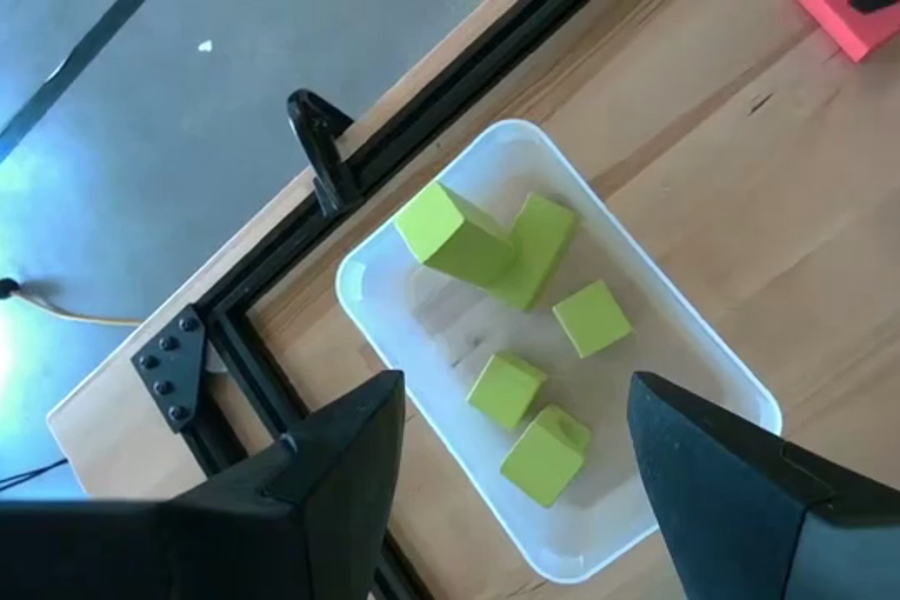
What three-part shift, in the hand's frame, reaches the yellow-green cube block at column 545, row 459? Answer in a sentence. It's 2.1 cm to the right, 9.4 cm down and 11.0 cm forward.
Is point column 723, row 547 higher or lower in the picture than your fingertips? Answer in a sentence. In the picture, point column 723, row 547 appears lower than the fingertips.
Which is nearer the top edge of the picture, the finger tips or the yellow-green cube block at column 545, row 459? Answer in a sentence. The finger tips are closer to the top edge than the yellow-green cube block at column 545, row 459.
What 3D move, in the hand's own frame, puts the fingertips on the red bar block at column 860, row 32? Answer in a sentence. The fingertips need to go 17.6 cm to the right, 9.1 cm up and 19.3 cm forward.
